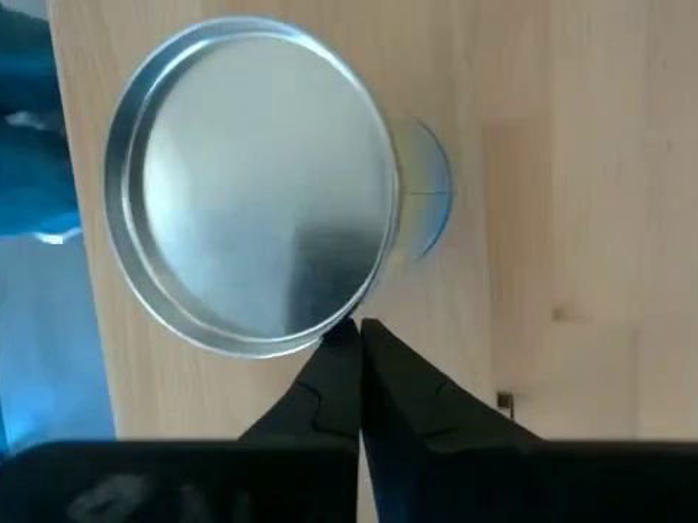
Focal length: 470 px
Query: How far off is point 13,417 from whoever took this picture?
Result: Maybe 174.5 cm.
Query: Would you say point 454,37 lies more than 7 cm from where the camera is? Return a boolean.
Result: true
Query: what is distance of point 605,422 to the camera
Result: Approximately 30.6 cm.
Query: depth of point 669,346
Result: Close to 28.8 cm.
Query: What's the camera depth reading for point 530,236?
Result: 30.2 cm.
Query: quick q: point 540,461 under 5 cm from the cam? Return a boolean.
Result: true
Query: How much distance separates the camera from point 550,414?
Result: The depth is 31.6 cm.
